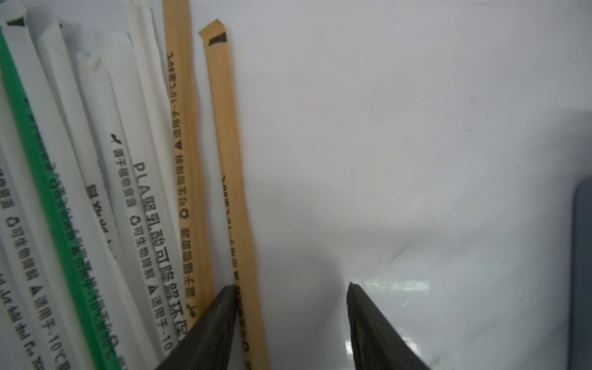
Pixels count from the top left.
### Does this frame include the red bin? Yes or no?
No.

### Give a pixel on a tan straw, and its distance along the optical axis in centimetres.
column 230, row 161, 10.1 centimeters

